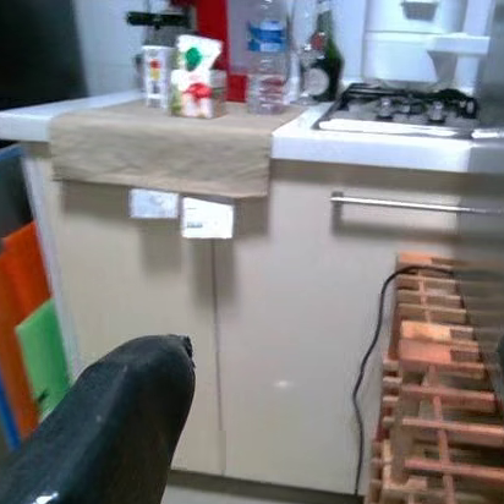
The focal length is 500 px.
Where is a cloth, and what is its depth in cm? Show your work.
Location: (131, 146)
Edge pixels: (52, 136), (269, 153)
Span in pixels = √((269 − 52)² + (153 − 136)²) = 218 px
Real span ≈ 30.8 cm
Depth = focal length × real span ÷ span in pixels = 500 × 30.8 ÷ 218 = 70.6 cm
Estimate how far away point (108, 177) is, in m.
0.706
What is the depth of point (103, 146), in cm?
69.0
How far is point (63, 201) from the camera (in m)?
0.760
